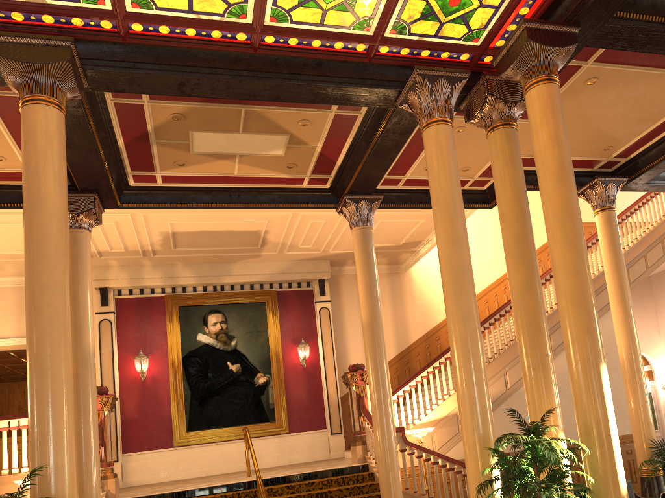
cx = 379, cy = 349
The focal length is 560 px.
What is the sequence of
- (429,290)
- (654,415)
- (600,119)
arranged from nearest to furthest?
(600,119)
(429,290)
(654,415)

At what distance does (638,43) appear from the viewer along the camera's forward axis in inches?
243

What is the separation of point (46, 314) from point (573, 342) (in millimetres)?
4718

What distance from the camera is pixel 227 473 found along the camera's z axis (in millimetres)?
12637

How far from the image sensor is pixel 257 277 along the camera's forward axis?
13223 millimetres

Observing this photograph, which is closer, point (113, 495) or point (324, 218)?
point (113, 495)

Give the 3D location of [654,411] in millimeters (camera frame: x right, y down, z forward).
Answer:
(8297, 1847, 16800)

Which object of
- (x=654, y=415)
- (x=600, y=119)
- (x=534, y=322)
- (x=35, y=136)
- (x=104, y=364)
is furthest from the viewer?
(x=654, y=415)

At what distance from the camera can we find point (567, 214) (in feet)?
18.1

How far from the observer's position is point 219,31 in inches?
221

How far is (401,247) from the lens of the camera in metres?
13.5

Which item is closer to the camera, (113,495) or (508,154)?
(508,154)

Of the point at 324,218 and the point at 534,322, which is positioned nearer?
the point at 534,322

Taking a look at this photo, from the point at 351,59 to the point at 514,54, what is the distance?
1749 mm

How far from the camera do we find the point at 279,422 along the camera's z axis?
43.1 feet

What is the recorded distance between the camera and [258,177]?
8845mm

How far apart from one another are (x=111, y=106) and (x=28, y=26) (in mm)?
1353

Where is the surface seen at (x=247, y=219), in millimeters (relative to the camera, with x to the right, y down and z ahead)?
(-2487, -2470, 10714)

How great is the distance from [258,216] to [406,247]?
4189 millimetres

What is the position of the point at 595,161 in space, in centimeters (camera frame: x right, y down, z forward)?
(374, -326, 981)

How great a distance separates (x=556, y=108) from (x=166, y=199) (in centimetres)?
598

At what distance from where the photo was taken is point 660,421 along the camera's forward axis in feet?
55.1

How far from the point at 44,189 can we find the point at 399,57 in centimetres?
392
